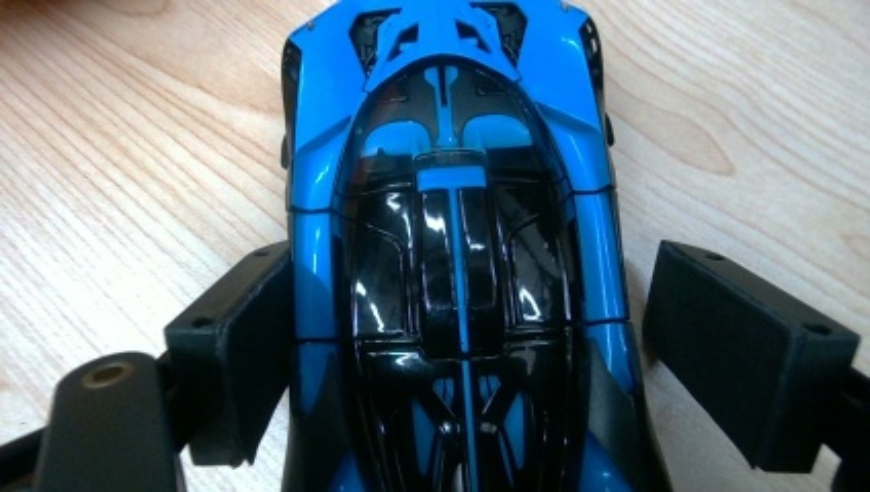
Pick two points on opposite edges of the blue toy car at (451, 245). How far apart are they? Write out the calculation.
Actual span: about 5.6 cm
Edge pixels: (294, 246), (619, 244)
Apparent span = sqrt((619 - 294)^2 + (246 - 244)^2) = 325 px
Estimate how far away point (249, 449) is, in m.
0.067
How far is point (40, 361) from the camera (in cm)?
10.5
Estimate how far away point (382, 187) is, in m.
0.078
